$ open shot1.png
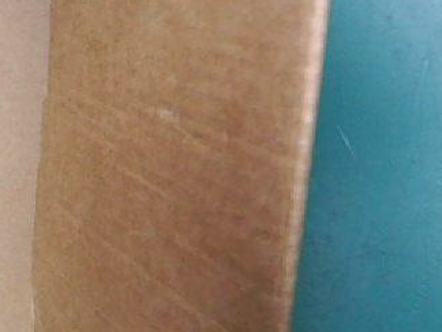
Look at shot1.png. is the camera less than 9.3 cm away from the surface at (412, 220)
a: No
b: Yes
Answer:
a
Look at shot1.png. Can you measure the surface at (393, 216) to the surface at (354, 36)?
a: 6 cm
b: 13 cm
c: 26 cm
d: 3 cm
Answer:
a
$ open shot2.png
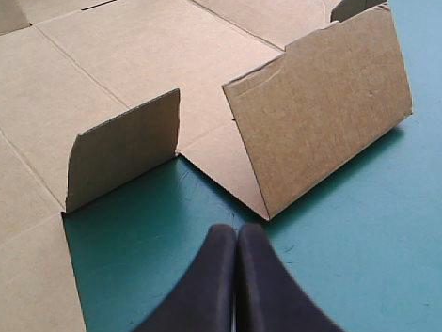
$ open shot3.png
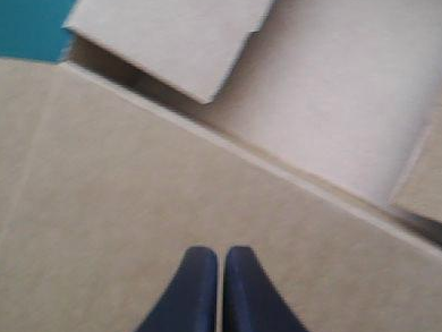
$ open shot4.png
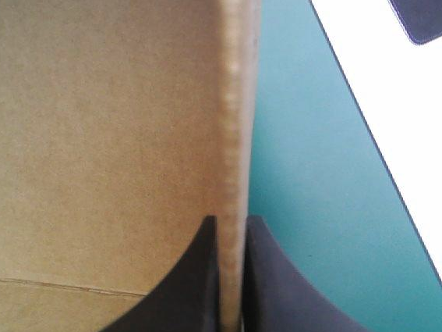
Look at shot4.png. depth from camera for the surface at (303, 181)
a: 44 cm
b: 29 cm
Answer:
b
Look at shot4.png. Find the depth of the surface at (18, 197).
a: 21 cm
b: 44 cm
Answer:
a
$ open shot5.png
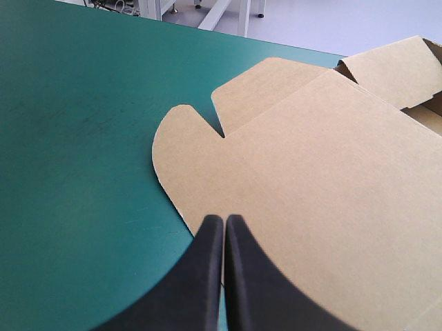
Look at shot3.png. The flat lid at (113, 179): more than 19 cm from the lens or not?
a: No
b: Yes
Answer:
b
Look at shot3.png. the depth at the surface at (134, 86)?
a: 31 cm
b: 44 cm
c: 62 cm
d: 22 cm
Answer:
b
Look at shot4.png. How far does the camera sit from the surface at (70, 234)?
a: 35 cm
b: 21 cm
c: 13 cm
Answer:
b
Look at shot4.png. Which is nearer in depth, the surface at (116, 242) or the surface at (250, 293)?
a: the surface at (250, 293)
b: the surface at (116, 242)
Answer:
a
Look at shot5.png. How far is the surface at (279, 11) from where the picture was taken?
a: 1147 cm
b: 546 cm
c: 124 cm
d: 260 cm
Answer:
d
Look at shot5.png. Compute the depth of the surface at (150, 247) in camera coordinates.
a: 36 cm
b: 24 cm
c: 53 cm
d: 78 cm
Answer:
a
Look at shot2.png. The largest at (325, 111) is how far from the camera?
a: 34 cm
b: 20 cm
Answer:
a
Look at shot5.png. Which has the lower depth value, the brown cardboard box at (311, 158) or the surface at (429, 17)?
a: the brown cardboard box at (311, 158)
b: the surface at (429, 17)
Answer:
a
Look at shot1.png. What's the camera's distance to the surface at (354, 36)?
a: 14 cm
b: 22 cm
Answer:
b
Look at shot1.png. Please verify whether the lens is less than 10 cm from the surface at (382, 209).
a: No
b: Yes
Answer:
a
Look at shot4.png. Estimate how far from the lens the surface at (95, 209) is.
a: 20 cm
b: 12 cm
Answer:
a
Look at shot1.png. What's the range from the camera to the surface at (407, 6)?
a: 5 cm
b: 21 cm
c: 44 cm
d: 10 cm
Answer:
b
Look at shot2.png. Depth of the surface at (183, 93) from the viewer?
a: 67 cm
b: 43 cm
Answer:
b
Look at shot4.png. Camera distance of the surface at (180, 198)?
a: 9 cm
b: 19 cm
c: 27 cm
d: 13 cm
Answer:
b
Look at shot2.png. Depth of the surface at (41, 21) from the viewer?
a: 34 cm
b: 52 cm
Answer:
b
